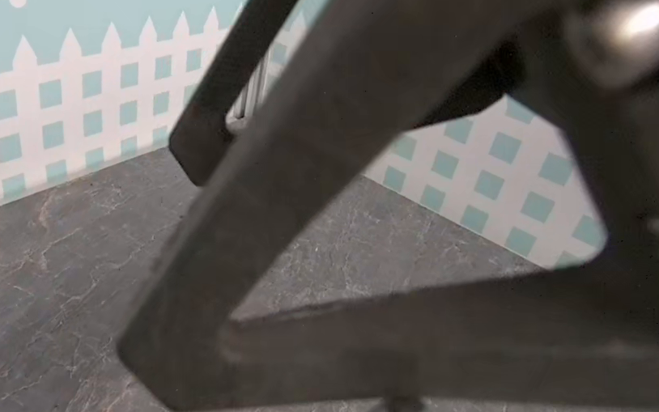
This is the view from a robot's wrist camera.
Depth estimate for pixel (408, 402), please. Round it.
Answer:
3 inches
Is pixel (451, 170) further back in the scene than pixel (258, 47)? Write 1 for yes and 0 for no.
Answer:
1
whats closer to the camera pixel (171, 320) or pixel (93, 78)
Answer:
pixel (171, 320)
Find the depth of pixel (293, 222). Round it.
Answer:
2 inches
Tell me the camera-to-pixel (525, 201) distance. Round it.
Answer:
30 inches
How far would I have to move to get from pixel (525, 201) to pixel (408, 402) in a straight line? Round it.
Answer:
28 inches
